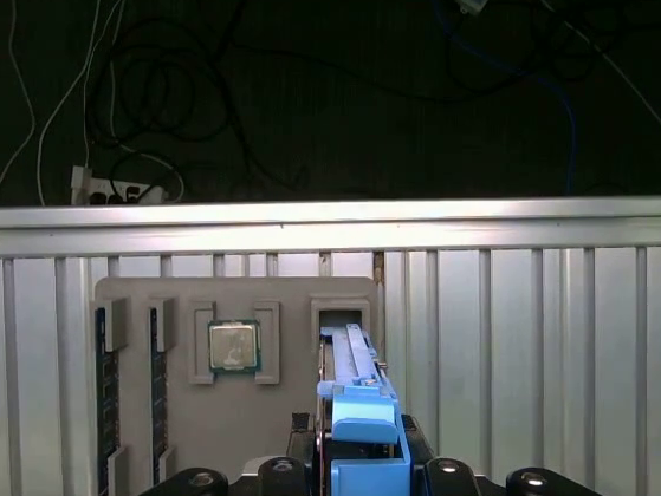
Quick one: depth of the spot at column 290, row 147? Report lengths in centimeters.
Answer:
116.9 centimeters
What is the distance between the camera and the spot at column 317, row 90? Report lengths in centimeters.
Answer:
116.6 centimeters
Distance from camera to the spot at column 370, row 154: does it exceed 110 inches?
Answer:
nope
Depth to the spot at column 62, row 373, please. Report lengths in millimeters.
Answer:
347 millimeters
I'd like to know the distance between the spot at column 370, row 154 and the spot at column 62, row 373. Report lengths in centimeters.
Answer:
93.8 centimeters
